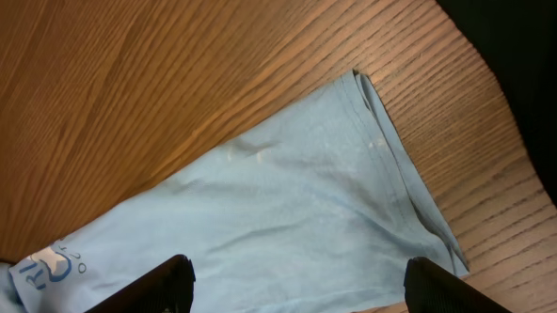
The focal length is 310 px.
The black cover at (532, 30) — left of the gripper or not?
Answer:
No.
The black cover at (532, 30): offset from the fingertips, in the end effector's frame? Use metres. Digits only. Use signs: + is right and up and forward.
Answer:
(0.139, 0.067, 0.126)
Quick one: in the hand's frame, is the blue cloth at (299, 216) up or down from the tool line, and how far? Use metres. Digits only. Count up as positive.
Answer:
-0.082
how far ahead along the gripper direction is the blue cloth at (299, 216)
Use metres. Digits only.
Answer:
0.148
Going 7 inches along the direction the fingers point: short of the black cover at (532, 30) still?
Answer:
No.
